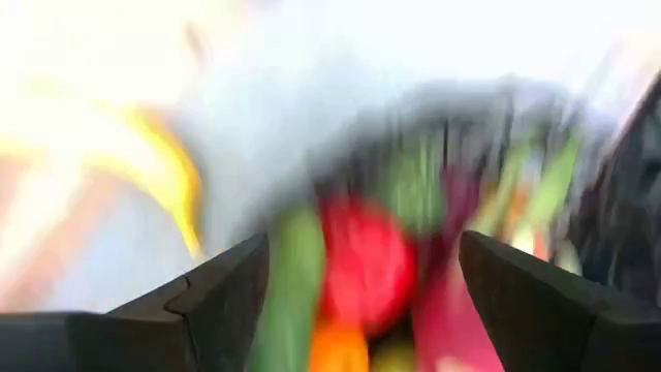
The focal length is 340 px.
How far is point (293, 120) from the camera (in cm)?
25.8
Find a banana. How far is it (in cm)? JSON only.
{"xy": [58, 127], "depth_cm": 21.6}
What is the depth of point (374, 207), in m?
0.203
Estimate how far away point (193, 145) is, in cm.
24.0
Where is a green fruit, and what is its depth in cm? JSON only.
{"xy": [409, 192], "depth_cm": 19.8}
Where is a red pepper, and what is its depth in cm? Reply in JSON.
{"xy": [370, 275], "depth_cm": 19.5}
